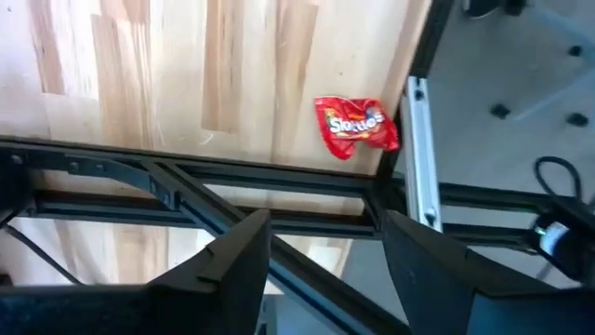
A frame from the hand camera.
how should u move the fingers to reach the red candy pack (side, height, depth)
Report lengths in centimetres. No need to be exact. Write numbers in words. Right by four centimetres, up by zero centimetres, forward by nineteen centimetres
